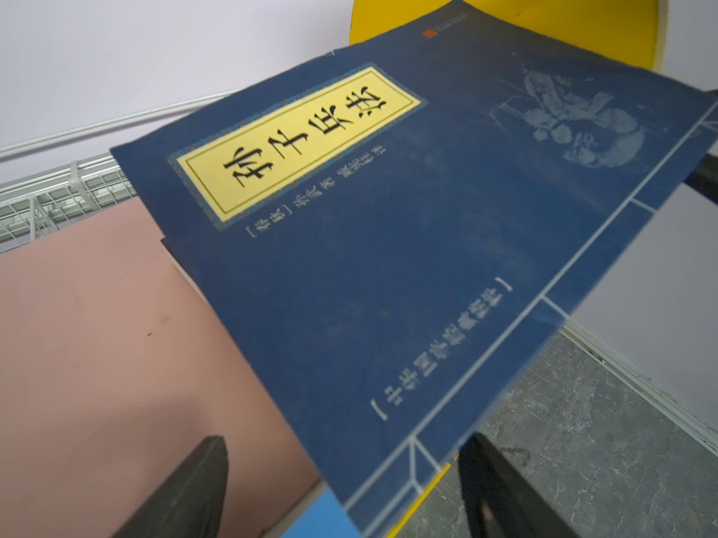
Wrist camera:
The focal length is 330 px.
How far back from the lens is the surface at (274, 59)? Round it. It's roughly 12 inches from the lens.
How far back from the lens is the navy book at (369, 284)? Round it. It's roughly 4 inches from the lens.
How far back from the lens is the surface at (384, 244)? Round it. It's roughly 4 inches from the lens.
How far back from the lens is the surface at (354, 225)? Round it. It's roughly 4 inches from the lens.
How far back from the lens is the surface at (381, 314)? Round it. It's roughly 4 inches from the lens.
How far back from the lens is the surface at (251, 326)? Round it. It's roughly 3 inches from the lens.
